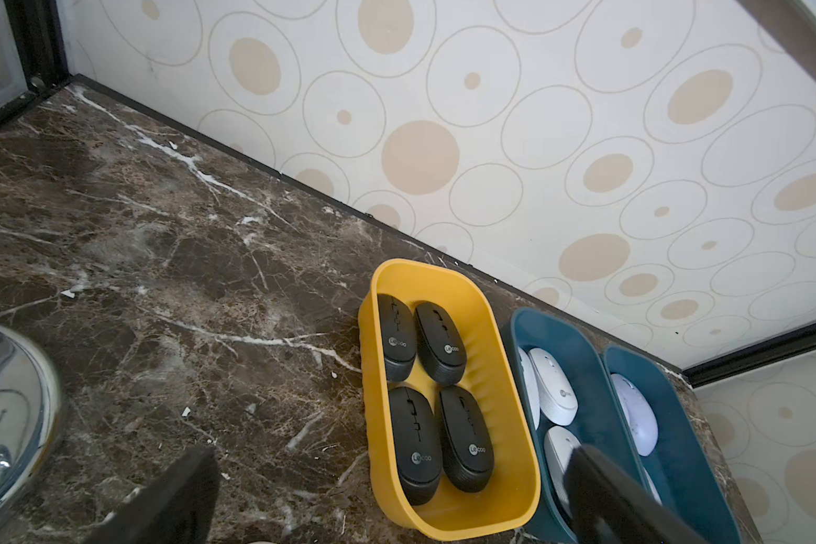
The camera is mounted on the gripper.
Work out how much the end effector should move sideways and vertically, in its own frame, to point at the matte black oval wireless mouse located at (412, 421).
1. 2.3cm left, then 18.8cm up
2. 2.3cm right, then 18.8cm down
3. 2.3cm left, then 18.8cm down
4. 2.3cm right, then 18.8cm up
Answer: 2
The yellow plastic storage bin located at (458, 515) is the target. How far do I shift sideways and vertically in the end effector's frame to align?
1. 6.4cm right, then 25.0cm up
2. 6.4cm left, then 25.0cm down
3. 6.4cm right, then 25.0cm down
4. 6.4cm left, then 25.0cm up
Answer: 3
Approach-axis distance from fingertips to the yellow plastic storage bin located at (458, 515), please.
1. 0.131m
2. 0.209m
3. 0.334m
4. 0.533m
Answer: 1
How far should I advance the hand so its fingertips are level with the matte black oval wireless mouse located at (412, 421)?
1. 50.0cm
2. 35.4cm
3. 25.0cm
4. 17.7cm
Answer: 4
